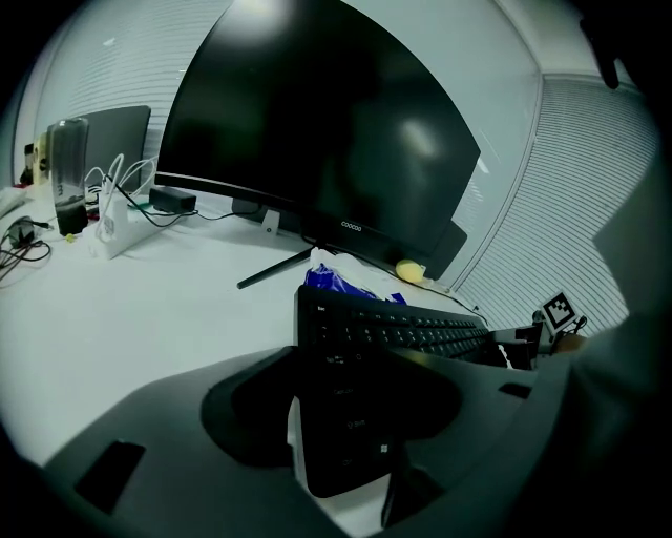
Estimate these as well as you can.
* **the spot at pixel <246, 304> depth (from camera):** 184 mm
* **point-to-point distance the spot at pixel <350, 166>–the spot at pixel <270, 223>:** 245 mm
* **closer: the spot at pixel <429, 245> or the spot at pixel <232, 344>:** the spot at pixel <232, 344>
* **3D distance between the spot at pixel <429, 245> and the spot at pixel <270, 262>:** 414 mm
